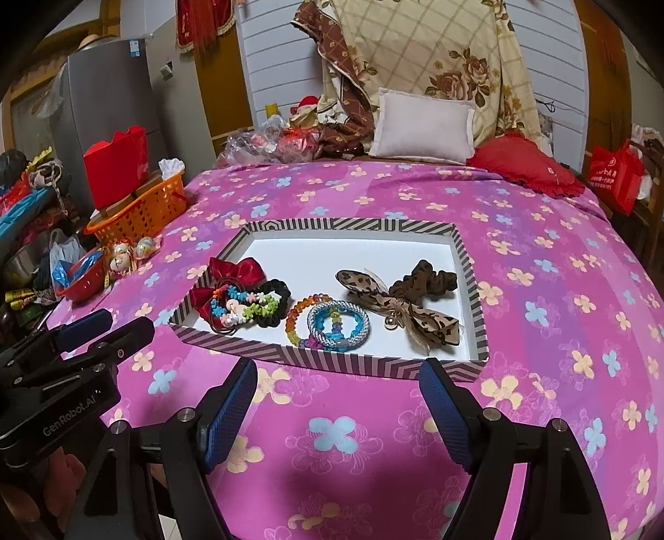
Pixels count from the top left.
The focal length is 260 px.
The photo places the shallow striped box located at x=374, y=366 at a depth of 20.1cm.
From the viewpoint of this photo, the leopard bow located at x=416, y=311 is 23.4cm away.
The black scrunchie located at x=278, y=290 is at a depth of 29.6cm.
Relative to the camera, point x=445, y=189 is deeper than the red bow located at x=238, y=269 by 20.9cm.
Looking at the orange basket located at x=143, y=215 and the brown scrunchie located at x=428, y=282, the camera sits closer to the brown scrunchie.
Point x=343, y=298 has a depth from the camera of 29.8cm.
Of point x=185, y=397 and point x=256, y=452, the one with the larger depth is point x=185, y=397.
